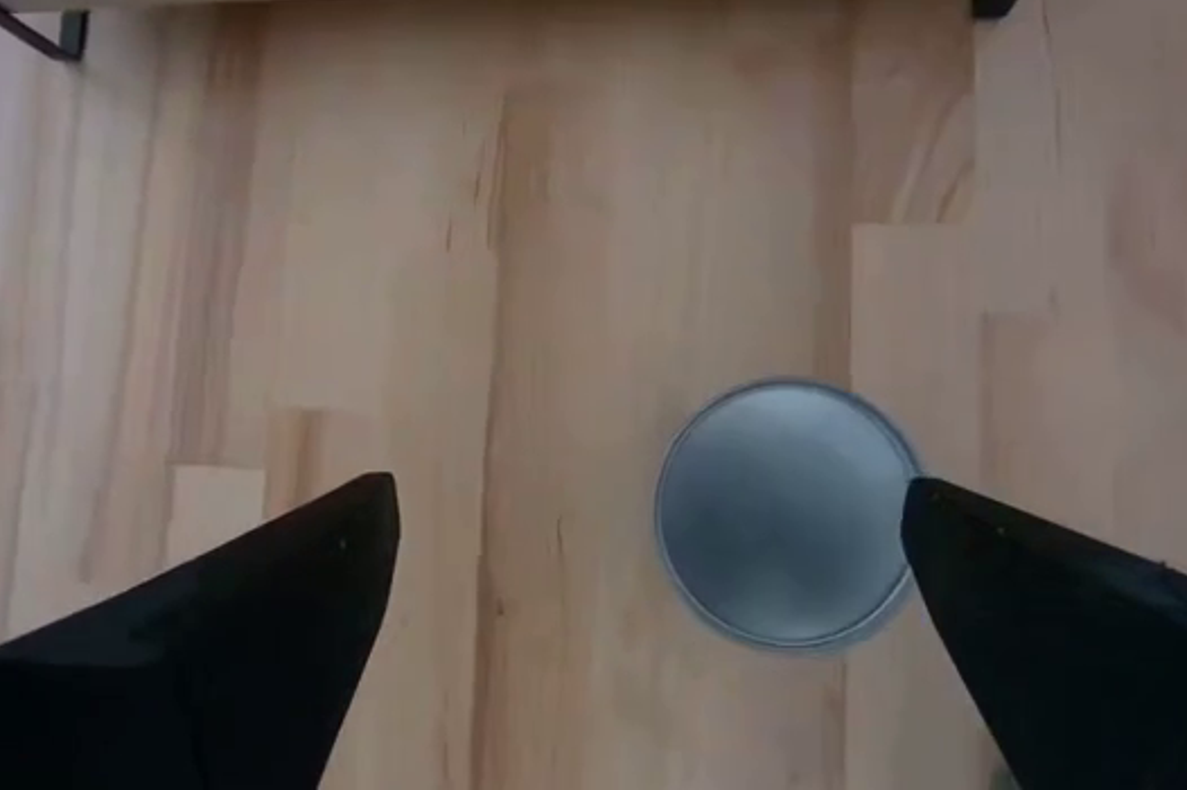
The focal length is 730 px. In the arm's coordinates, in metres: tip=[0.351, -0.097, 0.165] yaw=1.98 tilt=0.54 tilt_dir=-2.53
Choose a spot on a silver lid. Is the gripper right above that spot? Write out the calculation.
Silver lid: at (788, 472)
Spot straight below the gripper: (679, 521)
Gap right in the image ≈ 0.027 m
Gap up in the image ≈ 0.011 m
Image right, in the arm's axes = (cos(yaw), sin(yaw)) = (cos(1.98), sin(1.98)) = (-0.398, 0.917)
Image up, in the arm's axes = (-sin(yaw), cos(yaw)) = (-0.917, -0.398)
Move = gap right × image right + gap up × image up = 0.027 × (-0.398, 0.917) + 0.011 × (-0.917, -0.398) = (-0.021, 0.020) m
Goal = tip + move = (0.351, -0.097) + (-0.021, 0.020) = (0.330, -0.077) m
Distance to move = √((-0.021)² + 0.020²) = 0.029 m
Lined up (within 0.02 m)? 0.029 ≥ 0.02, so no
